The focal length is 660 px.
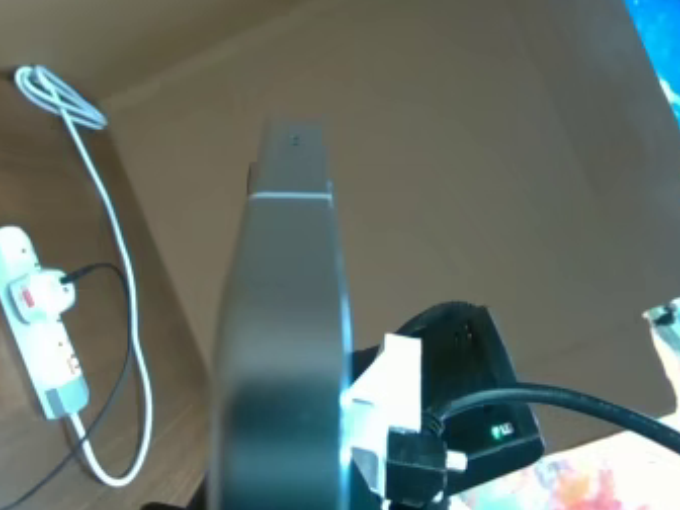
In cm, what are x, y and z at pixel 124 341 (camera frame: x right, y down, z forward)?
(-28.4, 11.3, 84.4)

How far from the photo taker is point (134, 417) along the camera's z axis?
797mm

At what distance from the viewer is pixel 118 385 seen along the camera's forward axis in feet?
2.555

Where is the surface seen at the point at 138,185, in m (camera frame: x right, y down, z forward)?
(-0.330, -0.114, 1.049)

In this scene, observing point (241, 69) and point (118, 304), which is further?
point (241, 69)

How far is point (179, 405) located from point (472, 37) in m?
0.675

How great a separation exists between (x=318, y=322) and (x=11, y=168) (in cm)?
78.7

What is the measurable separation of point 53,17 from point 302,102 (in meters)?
0.388

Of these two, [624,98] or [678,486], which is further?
[678,486]

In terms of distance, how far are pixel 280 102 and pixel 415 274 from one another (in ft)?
1.097

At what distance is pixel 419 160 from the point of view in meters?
0.981

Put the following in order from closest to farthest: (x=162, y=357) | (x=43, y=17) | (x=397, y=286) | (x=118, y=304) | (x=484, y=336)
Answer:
1. (x=484, y=336)
2. (x=43, y=17)
3. (x=118, y=304)
4. (x=162, y=357)
5. (x=397, y=286)

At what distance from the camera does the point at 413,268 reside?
0.992 meters

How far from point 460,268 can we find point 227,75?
46.3cm

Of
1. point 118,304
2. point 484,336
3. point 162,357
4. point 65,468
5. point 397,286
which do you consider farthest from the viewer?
point 397,286

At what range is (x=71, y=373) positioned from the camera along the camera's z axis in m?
0.673

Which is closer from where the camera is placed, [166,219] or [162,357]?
[162,357]

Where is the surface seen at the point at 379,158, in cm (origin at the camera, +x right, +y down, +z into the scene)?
(5.7, -14.4, 99.0)

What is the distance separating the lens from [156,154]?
1.042 meters

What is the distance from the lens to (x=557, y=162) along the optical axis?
3.120 feet

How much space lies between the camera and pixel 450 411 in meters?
0.240

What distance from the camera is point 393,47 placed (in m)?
0.977

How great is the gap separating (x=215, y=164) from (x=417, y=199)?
0.320 meters
